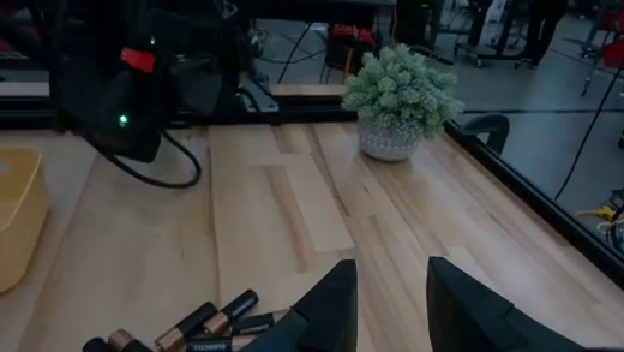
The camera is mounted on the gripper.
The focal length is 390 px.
Question: Suppose the camera were aimed squarely at the black-and-copper battery located at (256, 323). Which way, left or right, should it pan to center the copper-topped battery located at (123, 341)?
Answer: Left

Question: If the copper-topped battery located at (123, 341) and the black-and-copper battery located at (256, 323) swapped places, which way would the copper-topped battery located at (123, 341) have to move across the image, left or right?
Answer: Right

Question: Is nudging the Duracell battery located at (171, 340) to the right in the camera frame the way to close the gap between it and the gripper?
Answer: Yes

